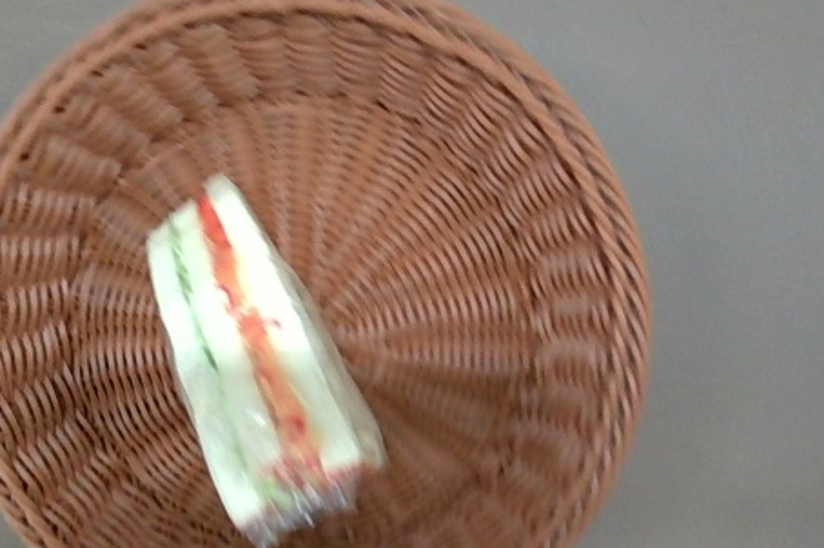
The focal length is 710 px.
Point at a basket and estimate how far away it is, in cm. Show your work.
Position in the image: (420, 169)
Edge pixels: (11, 524), (581, 117)
Size in pixels = √((581 - 11)² + (524 - 117)²) = 700 px
Real size ≈ 29.0 cm
Depth = focal length × real size / size in pixels = 710 × 29.0 / 700 = 29.4 cm
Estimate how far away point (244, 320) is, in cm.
25.7
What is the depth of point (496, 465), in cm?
33.5
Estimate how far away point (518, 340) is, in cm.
33.1
